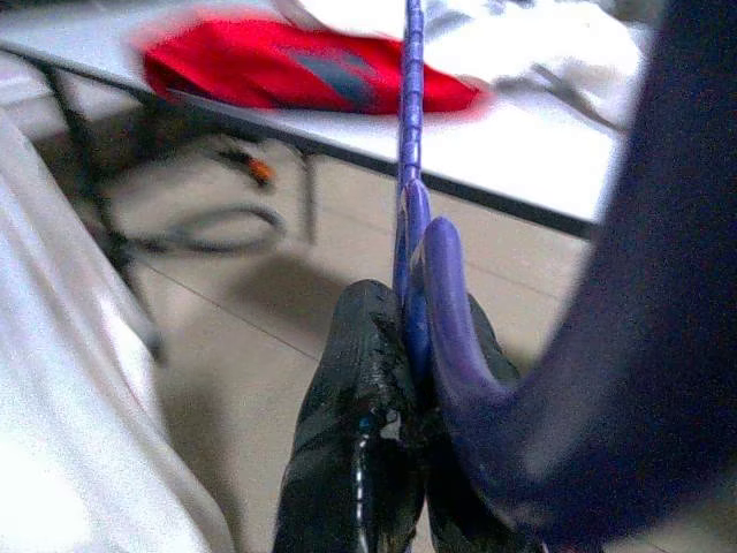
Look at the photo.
**Question:** How far does pixel (523, 210) lie from the point of view of this shot, in centimetres?
**Answer:** 33.3

**Question:** How far does pixel (598, 136) lie from the point of view of this shot, in centimetres?
**Answer:** 41.2

**Question:** How far does pixel (381, 85) lie from the point of view of this shot, in centimetres?
**Answer:** 40.9

**Question:** How far does pixel (547, 498) lie from the point of view of this shot, in centimetres?
**Answer:** 6.0

**Question:** How far does pixel (478, 21) lie from the point of view of this shot, in centimetres?
**Answer:** 49.3

**Question:** How far does pixel (584, 92) lie from the point of view of this shot, in centimetres?
**Answer:** 46.6

**Question:** So how far away from us is pixel (199, 68) in this picture, in centimetres?
**Answer:** 43.2

**Question:** What's the spatial distance between pixel (598, 136) and pixel (584, 92), in centimetres?
**Answer:** 8.1

